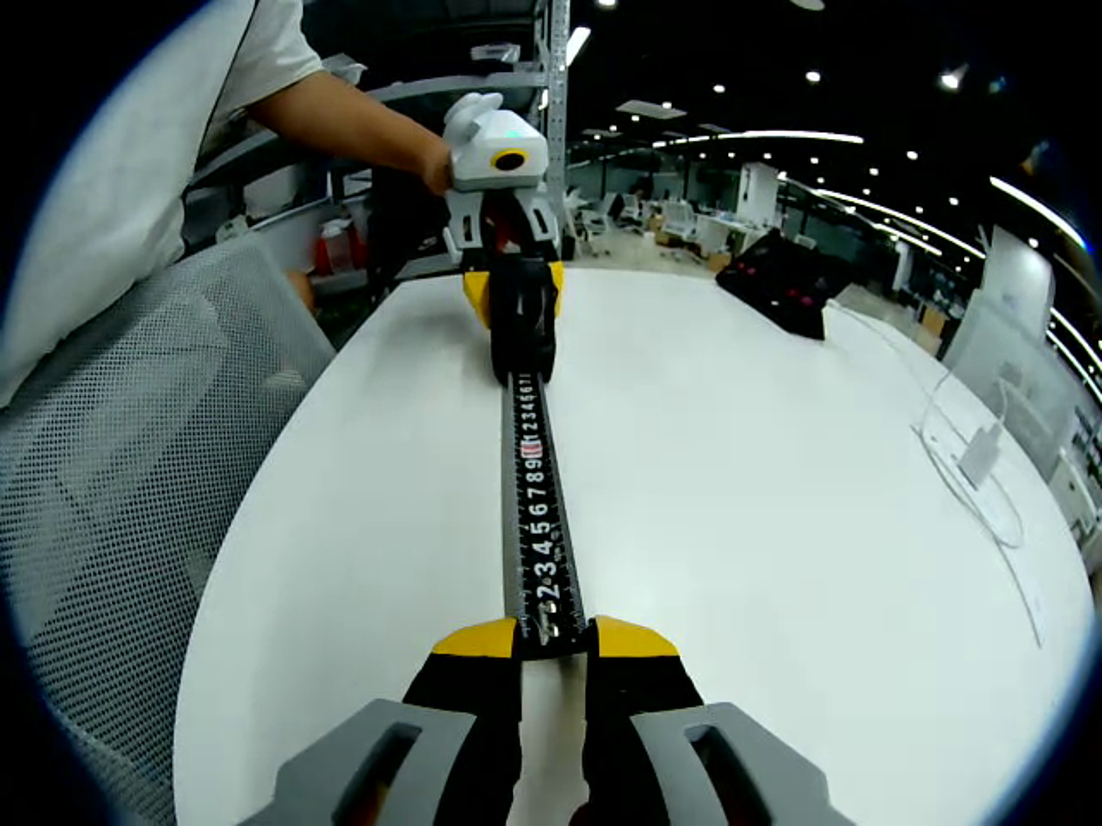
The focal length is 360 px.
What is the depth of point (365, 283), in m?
0.93
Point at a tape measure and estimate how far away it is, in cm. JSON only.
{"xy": [541, 577], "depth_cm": 12.9}
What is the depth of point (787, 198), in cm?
357.8
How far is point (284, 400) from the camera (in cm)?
25.4
